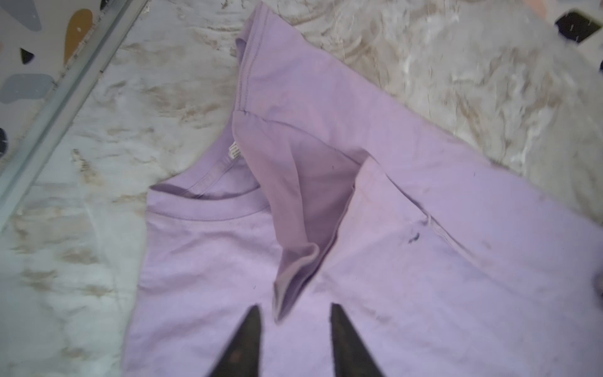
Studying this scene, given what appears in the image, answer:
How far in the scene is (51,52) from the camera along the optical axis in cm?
20.9

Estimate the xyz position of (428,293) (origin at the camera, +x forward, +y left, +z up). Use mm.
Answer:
(252, -156, -106)

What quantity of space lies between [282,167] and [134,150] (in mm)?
136

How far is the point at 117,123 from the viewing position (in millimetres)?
192

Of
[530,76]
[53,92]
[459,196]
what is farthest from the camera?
[530,76]

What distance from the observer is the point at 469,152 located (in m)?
0.271

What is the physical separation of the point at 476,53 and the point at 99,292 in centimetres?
49.1

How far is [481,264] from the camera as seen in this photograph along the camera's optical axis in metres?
0.269

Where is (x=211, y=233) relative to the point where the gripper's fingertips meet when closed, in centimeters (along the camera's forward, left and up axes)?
(11.0, 8.2, 1.9)

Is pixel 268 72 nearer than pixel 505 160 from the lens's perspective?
Yes

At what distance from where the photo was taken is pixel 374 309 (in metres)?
0.236

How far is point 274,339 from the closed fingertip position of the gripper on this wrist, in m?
0.146

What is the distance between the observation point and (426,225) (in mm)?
254

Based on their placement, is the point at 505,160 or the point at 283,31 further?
the point at 505,160

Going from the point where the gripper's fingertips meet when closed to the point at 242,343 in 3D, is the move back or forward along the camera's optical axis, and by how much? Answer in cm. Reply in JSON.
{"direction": "back", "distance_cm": 2.3}

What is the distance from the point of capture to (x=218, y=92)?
210 millimetres

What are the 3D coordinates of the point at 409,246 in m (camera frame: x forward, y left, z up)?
(0.248, -0.132, -0.054)

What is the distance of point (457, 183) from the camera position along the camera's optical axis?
0.871ft

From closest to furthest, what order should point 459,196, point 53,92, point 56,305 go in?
1. point 56,305
2. point 53,92
3. point 459,196

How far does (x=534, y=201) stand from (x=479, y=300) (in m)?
0.153

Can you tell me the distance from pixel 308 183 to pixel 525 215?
308 millimetres

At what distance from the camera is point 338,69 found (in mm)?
237

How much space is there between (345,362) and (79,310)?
0.778 feet

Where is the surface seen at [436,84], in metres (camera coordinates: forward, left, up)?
(0.264, -0.173, 0.132)

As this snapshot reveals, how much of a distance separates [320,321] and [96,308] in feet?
0.675

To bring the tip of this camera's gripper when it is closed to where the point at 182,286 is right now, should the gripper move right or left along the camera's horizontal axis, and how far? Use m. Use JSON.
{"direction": "left", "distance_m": 0.107}
